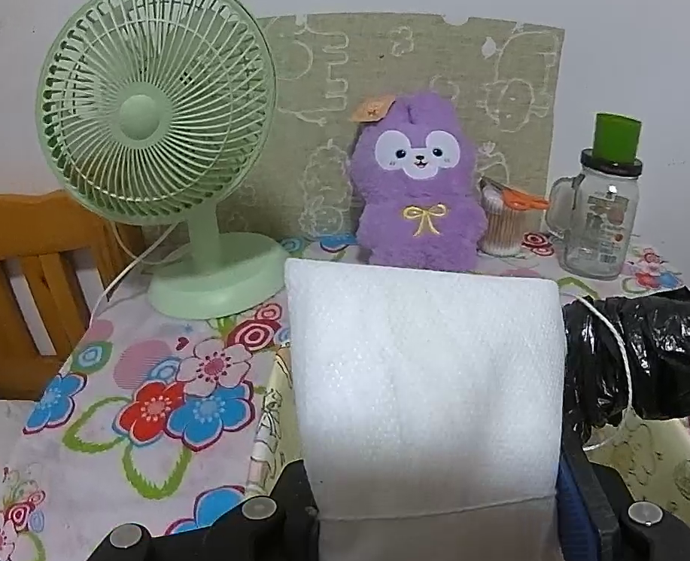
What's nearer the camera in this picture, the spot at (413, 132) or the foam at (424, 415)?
I'd say the foam at (424, 415).
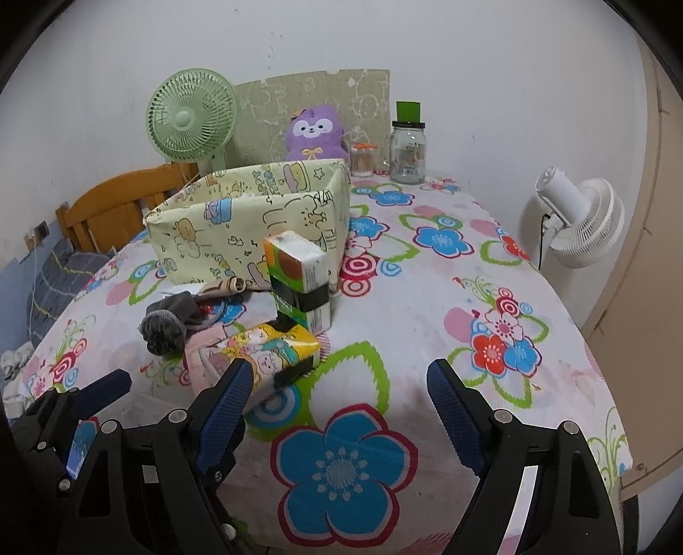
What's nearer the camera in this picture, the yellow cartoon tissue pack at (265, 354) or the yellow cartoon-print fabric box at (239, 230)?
I'd say the yellow cartoon tissue pack.
